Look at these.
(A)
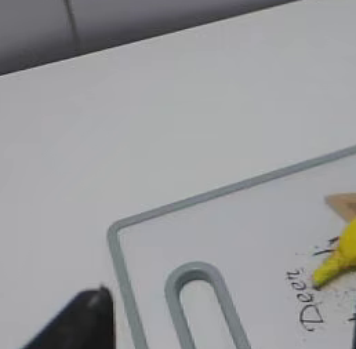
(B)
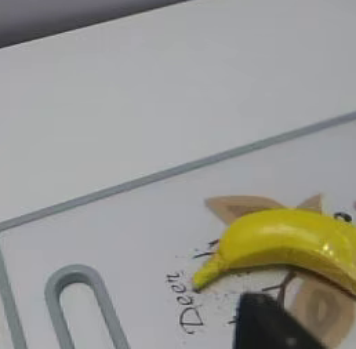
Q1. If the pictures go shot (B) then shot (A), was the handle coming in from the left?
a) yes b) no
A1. a)

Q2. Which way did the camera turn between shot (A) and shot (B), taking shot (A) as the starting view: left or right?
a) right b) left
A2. a)

